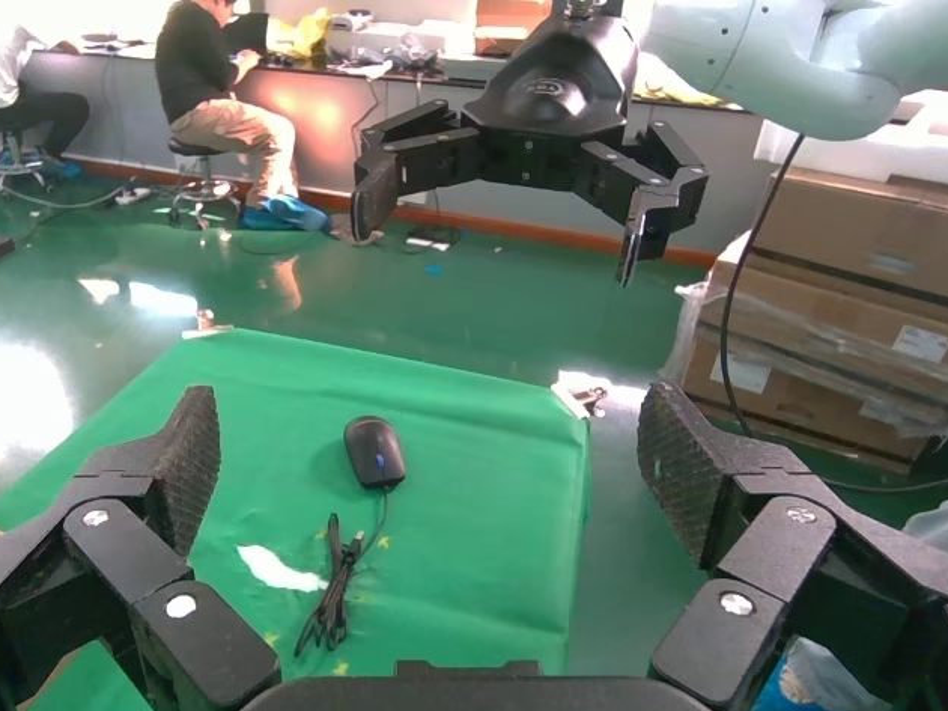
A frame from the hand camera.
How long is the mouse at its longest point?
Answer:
88 mm
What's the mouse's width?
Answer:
58 mm
